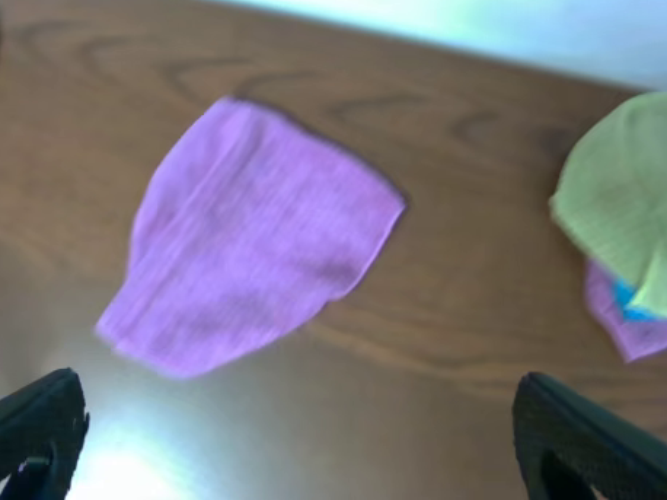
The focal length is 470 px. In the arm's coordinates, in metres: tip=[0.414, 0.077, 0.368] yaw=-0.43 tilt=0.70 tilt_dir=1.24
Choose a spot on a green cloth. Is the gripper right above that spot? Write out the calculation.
Green cloth: pixel (661, 181)
Spot straight below the gripper: (325, 374)
Error right in the image ≈ 0.285 m
Error up in the image ≈ 0.157 m
Image right, in the arm's axes = (cos(yaw), sin(yaw)) = (cos(-0.43), sin(-0.43)) = (0.909, -0.417)
Image up, in the arm's axes = (-sin(yaw), cos(yaw)) = (0.417, 0.909)
Move = error right · image right + error up · image up = 0.285 · (0.909, -0.417) + 0.157 · (0.417, 0.909) = (0.325, 0.024) m
Target = tip + move = (0.414, 0.077) + (0.325, 0.024) = (0.739, 0.101) m
Length of the move = √(0.325² + 0.024²) = 0.326 m
Lined up (within 0.02 m)? 0.326 ≥ 0.02, so no
